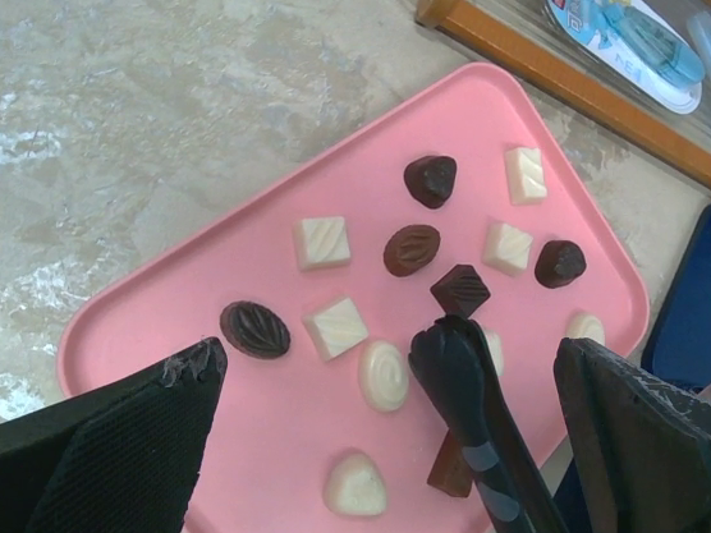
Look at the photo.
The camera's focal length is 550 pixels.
Input: In which direction and by how much should the end effector translate sideways to align with the pink tray at pixel 296,418 (centimetres)? Reply in plain English.
Output: To be in line with the pink tray at pixel 296,418, the fingertips should slide 6.0cm left.
Input: How much more forward travel do the fingers need to be level with the pink tray at pixel 296,418 (centimetres)? Reply in plain English.
Output: Projected onto the approach axis, the distance from the fingertips to the pink tray at pixel 296,418 comes to 4.5cm.
Input: Along the gripper's forward direction, how far do the fingertips have left to the chocolate at pixel 431,170 (centimetres)? Reply in plain English.
Output: To be level with the chocolate at pixel 431,170, the gripper must still advance 16.9cm.
Input: Sideways adjustment for the chocolate at pixel 431,170 (centimetres)? Reply in plain English.
Output: Laterally, the chocolate at pixel 431,170 lies away from the gripper tips by 0.9cm right.
